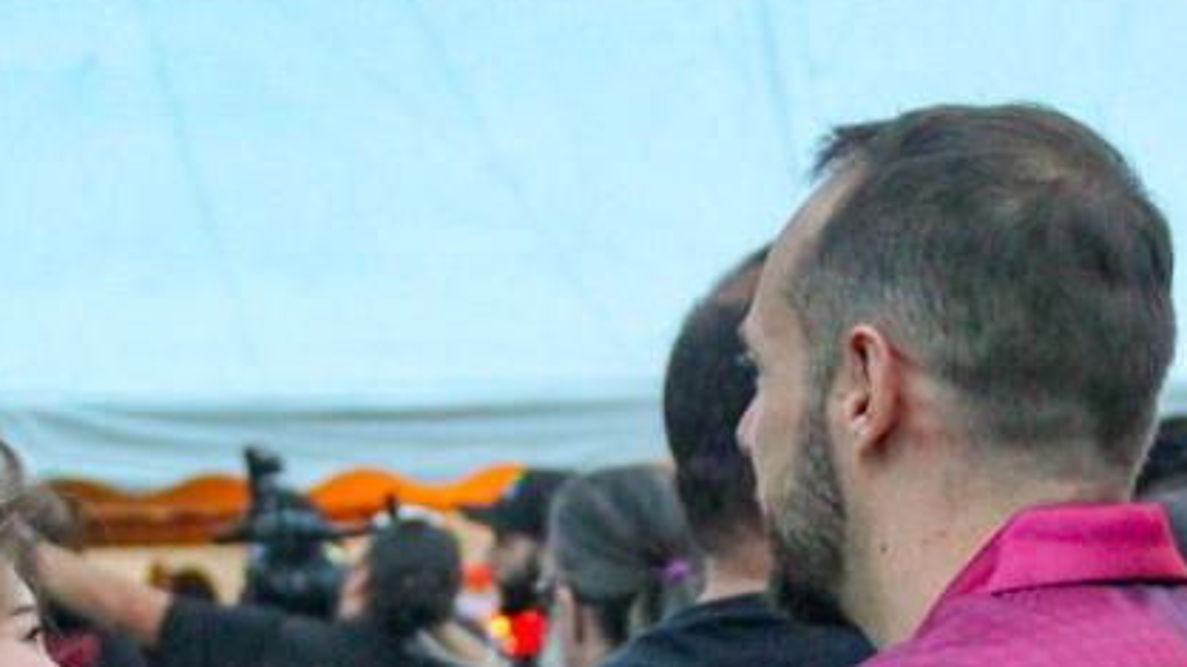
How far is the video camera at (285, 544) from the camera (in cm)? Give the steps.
Endpoints: (280, 458), (280, 613)
Actual size ~ 34.6 cm
Apparent size = 613 - 458 = 155 px
Focal length ~ 3950 px
Depth = focal length * actual size / apparent size = 3950 * 34.6 / 155 = 881.7 cm
